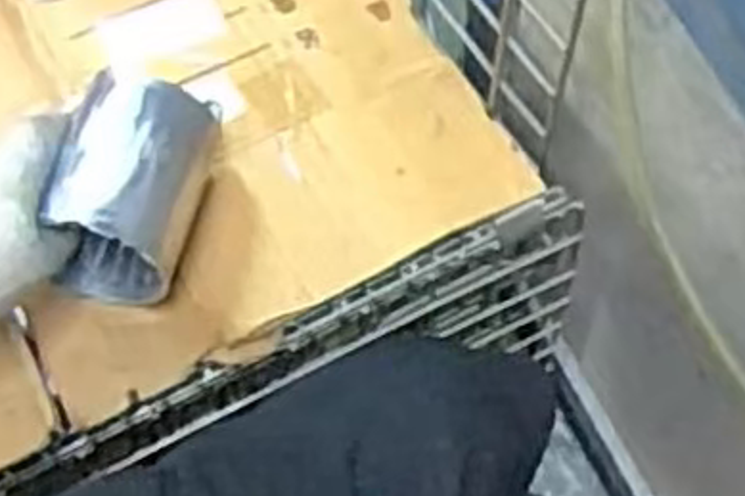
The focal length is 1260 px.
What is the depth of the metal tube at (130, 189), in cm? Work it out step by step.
Edges: (162, 78), (88, 300)
Physical span ~ 14.0 cm
Span in the image = sqrt((162 - 88)**2 + (300 - 78)**2) = 234 px
Depth = focal length * physical span / span in the image = 1260 * 14.0 / 234 = 75.4 cm
